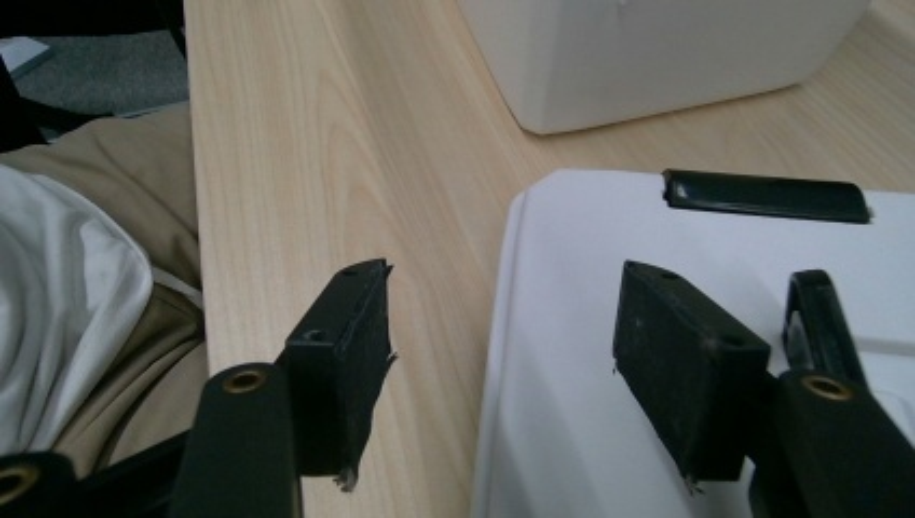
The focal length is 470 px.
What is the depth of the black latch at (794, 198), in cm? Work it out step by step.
Physical size: about 7.0 cm
Endpoints: (666, 189), (866, 204)
Size in pixels = sqrt((866 - 666)^2 + (204 - 189)^2) = 201 px
Depth = focal length * physical size / size in pixels = 470 * 7.0 / 201 = 16.4 cm
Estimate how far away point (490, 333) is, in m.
0.18
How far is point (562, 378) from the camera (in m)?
0.14
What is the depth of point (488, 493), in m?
0.13
